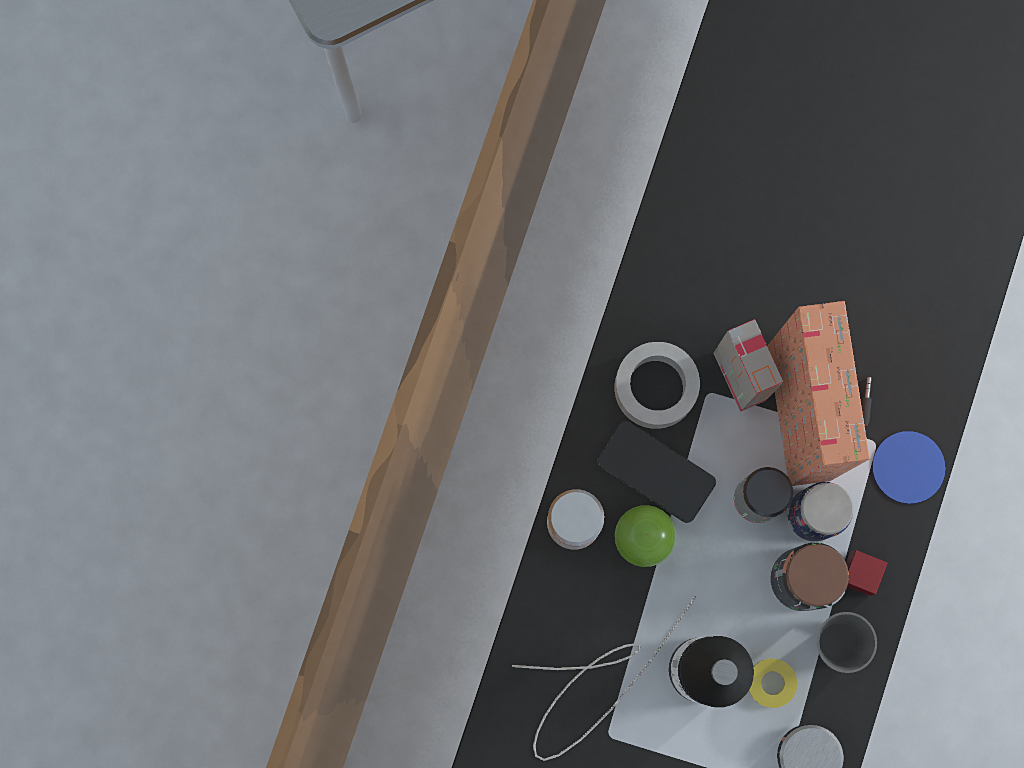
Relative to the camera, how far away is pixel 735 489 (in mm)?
2627

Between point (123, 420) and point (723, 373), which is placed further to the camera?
point (123, 420)

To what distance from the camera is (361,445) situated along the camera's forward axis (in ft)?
11.077

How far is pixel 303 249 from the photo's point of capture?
342.6 cm

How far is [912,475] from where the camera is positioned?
8.633 ft

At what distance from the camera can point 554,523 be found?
2.519 meters

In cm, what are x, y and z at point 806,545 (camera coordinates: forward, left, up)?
(249.5, -38.4, -21.0)

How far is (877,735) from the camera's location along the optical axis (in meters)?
3.302

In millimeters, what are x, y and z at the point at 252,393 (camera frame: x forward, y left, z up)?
(3390, 459, -17)

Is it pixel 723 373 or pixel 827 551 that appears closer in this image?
pixel 827 551

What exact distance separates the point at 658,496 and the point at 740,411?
0.164 meters

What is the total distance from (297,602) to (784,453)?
1066 millimetres

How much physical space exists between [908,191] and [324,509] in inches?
47.82

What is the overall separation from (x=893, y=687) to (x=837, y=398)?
1.124 m

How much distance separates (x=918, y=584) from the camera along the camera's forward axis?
131.41 inches

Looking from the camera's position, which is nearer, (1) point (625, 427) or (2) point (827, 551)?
(2) point (827, 551)

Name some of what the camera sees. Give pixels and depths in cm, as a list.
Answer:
- box (818, 395): 234.6 cm
- jar (810, 577): 247.2 cm

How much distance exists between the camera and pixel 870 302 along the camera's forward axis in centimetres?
266.9
